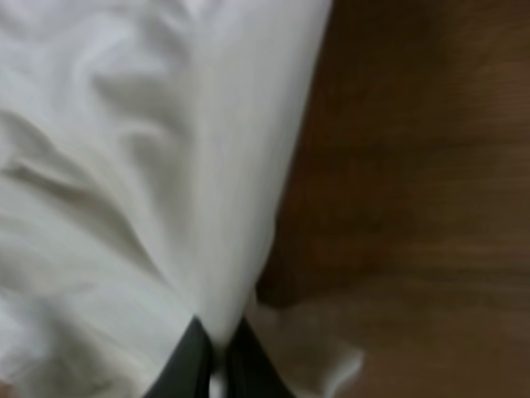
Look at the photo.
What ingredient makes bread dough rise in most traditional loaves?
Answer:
Yeast
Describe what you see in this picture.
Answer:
A dark gripper pinches a crumpled piece of white fabric above a brown, wood-like surface.
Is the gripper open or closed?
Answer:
The gripper looks closed, with its dark tips pressed together.
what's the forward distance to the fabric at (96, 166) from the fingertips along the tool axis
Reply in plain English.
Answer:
Along where the gripper points, the separation between its tips and the fabric at (96, 166) is 0.142m.
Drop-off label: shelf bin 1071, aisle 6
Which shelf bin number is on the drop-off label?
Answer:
1071
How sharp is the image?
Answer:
Quite blurry
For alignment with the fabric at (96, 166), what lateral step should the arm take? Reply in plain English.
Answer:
To line the gripper up with the fabric at (96, 166), it needs to move 0.083m to the left.
